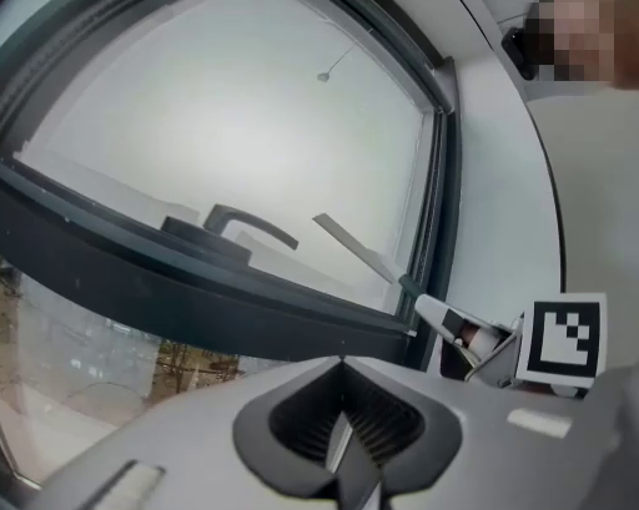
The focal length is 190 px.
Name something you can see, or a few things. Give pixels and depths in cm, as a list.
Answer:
- squeegee (358, 255): 29.8 cm

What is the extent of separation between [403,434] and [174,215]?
1.003 ft

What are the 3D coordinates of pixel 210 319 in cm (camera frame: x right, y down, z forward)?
(-12.3, 7.0, 19.2)

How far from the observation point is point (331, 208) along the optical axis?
34.9 cm

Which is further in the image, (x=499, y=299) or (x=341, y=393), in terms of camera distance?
(x=499, y=299)

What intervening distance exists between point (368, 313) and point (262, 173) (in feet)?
0.928

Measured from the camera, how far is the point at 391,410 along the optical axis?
6.0cm

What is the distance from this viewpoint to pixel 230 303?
0.664 ft

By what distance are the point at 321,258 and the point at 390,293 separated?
0.626ft

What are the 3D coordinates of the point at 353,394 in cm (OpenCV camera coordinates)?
(1.7, 7.6, 8.5)

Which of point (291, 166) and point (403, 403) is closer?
point (403, 403)

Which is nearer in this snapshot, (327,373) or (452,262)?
(327,373)

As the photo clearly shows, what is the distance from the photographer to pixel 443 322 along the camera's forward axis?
0.150 metres

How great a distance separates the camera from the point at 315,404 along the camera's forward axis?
2.96 inches

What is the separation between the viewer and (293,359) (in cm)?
23.4

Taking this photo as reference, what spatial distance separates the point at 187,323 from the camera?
7.07 inches

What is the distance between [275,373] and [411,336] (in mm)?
357

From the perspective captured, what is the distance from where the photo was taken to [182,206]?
226 mm
